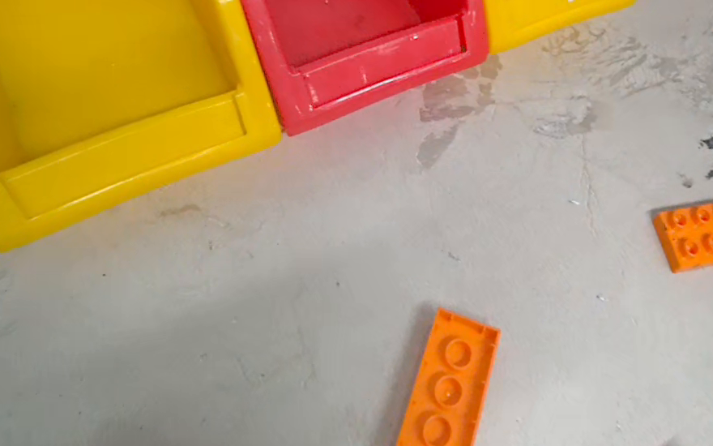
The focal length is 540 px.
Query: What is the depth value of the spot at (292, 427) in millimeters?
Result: 253 millimetres
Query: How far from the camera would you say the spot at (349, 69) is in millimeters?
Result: 274 millimetres
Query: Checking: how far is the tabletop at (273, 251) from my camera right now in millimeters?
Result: 283 millimetres
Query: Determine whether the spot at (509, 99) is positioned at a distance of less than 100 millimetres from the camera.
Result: no
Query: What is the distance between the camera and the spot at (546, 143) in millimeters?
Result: 308 millimetres
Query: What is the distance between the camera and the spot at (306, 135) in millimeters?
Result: 308 millimetres
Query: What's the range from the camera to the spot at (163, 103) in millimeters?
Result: 311 millimetres
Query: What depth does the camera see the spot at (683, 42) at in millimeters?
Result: 342 millimetres
